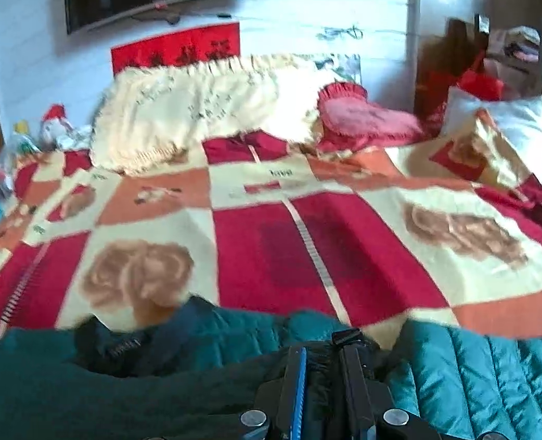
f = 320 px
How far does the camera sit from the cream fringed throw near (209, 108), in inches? 37.9 in.
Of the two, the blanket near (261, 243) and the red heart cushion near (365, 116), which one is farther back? The red heart cushion.
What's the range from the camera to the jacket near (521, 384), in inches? 7.6 in.
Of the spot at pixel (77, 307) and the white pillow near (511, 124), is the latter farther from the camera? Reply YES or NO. YES.
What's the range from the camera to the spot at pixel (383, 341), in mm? 297 mm.
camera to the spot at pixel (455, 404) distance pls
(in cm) 17.4 cm.
